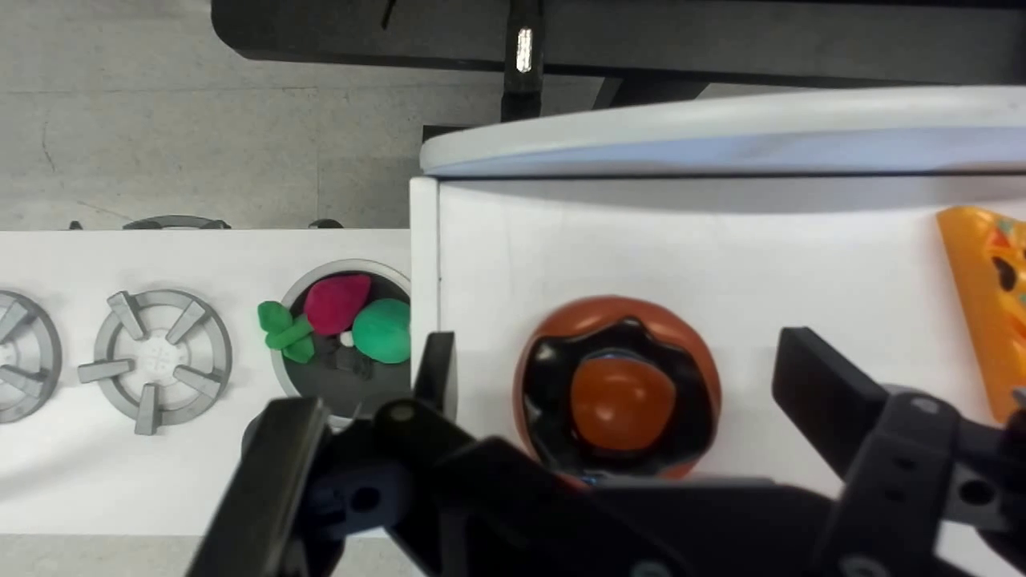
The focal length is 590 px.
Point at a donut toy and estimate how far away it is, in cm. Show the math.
Pixel: (622, 401)
Edges: (513, 393), (718, 383)
Span in the image = sqrt((718 - 513)**2 + (393 - 383)**2) = 205 px
Real span ~ 5.8 cm
Distance from the camera = focal length * real span / span in the image = 590 * 5.8 / 205 = 16.7 cm
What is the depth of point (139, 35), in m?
1.033
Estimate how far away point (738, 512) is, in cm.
9.0
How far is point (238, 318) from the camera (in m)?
0.580
